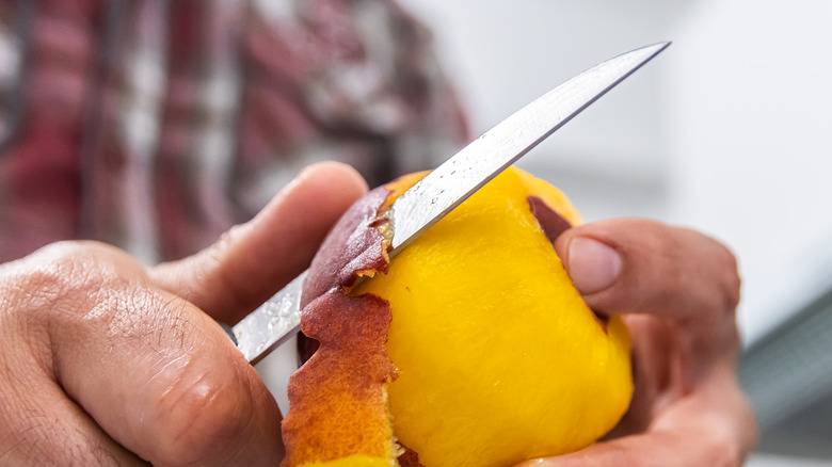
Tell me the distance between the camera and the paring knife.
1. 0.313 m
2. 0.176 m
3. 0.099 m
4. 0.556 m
2.

